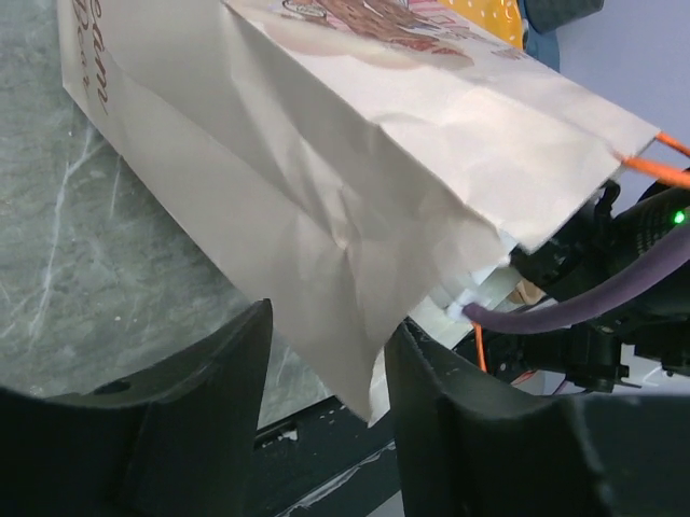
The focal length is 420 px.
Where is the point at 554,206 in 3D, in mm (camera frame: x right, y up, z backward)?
(58, 15, -115)

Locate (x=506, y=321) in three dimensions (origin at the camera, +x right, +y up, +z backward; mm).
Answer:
(55, -21, -143)

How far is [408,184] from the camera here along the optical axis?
117mm

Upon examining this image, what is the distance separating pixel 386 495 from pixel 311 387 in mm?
155

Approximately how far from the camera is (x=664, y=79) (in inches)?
26.07

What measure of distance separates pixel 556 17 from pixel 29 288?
0.770 m

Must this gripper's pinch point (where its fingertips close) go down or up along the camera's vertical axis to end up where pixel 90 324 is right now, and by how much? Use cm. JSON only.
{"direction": "down", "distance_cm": 2.5}

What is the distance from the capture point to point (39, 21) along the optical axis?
0.872 feet

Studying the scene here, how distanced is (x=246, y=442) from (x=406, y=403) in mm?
47

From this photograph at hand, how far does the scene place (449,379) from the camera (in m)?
0.081

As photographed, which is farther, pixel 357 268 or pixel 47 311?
pixel 47 311

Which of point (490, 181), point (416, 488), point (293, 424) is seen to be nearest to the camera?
point (416, 488)

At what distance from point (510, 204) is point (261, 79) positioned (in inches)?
3.58

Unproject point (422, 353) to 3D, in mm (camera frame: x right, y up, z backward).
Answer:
(18, -21, -96)

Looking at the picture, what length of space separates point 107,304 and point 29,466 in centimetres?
27.6

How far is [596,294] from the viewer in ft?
0.386

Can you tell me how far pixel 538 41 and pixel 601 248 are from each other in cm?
61.9

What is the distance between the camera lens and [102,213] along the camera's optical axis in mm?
285

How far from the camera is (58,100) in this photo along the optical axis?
10.66 inches

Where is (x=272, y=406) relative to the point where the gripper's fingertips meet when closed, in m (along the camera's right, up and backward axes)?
(-0.055, -0.107, -0.212)

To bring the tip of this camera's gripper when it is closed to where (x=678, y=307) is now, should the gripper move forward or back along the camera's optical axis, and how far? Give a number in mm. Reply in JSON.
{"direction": "forward", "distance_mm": 34}

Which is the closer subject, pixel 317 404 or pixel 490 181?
pixel 490 181

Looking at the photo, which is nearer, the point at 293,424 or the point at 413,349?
the point at 413,349

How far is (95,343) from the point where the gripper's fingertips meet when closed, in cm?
21.0

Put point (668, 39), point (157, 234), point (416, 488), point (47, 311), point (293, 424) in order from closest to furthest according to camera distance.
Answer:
point (416, 488) → point (47, 311) → point (157, 234) → point (293, 424) → point (668, 39)

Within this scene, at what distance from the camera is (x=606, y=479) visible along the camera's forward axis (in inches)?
1.18

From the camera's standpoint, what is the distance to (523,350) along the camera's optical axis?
0.591 meters
